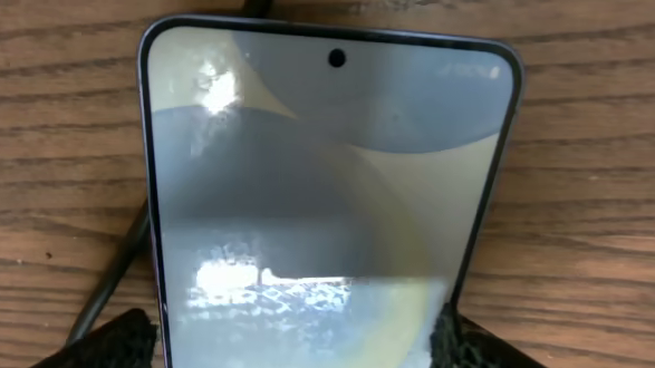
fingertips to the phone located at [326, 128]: 5 cm.
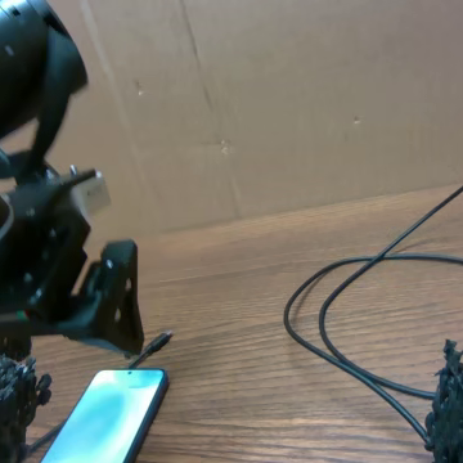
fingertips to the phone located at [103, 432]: 28 cm.
